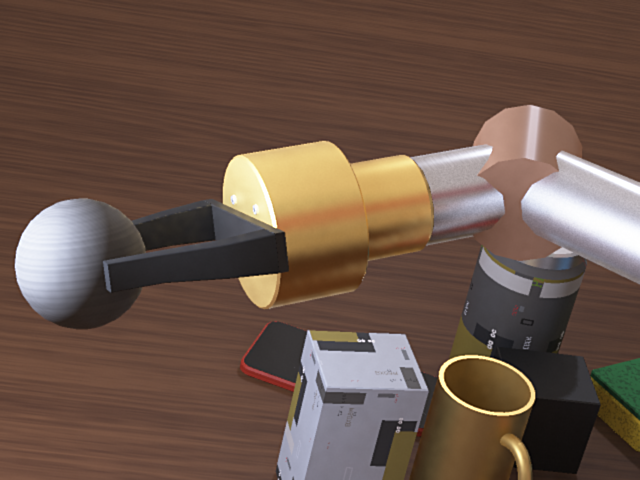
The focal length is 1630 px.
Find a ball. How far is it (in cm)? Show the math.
Pixel: (76, 263)
Opposite edges: (74, 328), (85, 199)
Apparent size = √((85 - 74)² + (328 - 199)²) = 129 px
True size ≈ 6.5 cm
Depth = focal length · true size / apparent size = 1630 · 6.5 / 129 = 82.1 cm
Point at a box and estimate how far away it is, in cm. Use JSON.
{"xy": [353, 408], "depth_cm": 108.0}
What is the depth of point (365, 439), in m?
1.10
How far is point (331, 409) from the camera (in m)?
1.08
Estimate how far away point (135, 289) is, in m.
0.82
